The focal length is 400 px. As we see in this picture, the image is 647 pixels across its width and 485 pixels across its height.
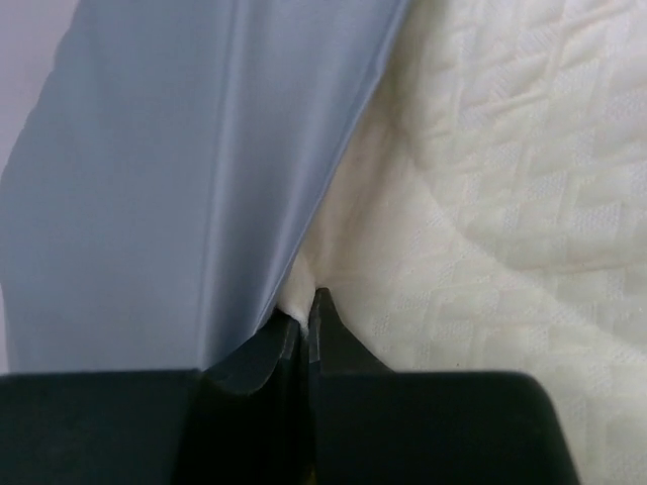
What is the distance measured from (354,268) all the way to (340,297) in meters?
0.012

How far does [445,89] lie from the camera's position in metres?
0.146

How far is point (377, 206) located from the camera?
152mm

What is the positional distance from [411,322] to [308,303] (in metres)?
0.038

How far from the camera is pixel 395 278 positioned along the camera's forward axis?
0.144 metres

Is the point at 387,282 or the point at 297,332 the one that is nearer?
the point at 297,332

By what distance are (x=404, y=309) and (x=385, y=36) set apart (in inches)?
4.11

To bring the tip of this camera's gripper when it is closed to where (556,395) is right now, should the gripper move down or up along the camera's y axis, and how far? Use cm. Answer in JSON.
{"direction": "down", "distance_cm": 2.6}

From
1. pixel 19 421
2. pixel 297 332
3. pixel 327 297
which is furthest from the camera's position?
pixel 327 297

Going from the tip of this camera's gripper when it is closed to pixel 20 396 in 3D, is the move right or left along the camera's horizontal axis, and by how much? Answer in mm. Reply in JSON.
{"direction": "left", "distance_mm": 20}

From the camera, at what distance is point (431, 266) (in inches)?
5.58

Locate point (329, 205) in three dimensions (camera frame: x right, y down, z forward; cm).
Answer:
(0.1, -1.5, 15.3)

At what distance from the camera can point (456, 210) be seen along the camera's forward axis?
5.62 inches

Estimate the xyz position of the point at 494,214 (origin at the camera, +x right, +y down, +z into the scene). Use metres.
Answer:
(0.058, -0.011, 0.137)

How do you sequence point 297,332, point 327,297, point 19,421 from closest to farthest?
point 19,421 → point 297,332 → point 327,297

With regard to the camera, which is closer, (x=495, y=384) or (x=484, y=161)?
(x=495, y=384)

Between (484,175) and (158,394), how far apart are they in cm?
13.4

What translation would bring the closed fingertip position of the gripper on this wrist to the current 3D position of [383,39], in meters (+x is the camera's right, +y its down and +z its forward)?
(0.028, -0.099, 0.005)

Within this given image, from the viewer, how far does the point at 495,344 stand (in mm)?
128

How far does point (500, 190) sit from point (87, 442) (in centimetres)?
13.8

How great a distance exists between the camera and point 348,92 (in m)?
0.156

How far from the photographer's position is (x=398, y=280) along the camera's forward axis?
0.144 meters

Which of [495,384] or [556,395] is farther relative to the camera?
[556,395]

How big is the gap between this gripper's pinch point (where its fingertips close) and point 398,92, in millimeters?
85

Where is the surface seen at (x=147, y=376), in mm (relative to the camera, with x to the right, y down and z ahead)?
(-15, 11, 33)

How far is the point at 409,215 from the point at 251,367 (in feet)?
0.296

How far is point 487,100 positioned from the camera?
0.465 ft
